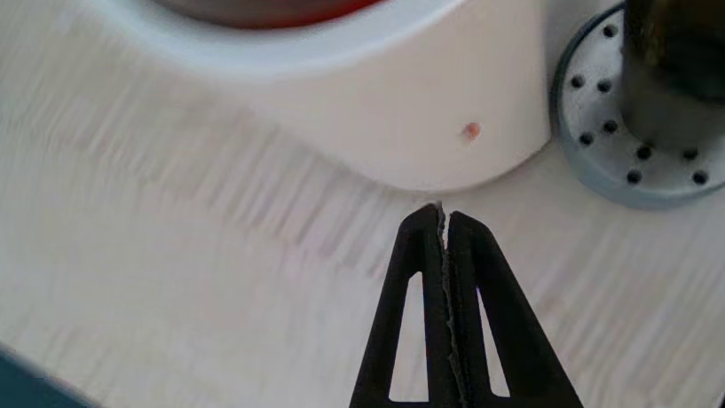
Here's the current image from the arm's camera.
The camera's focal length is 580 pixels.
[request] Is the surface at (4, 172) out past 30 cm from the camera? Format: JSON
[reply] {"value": true}
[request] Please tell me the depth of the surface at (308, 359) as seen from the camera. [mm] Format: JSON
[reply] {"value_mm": 418}
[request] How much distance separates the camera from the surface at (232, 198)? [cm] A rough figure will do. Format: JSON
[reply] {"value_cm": 46}
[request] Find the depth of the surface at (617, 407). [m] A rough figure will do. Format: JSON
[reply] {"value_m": 0.35}
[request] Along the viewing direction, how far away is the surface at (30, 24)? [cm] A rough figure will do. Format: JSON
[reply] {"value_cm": 56}
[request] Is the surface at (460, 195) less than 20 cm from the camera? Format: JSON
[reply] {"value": false}
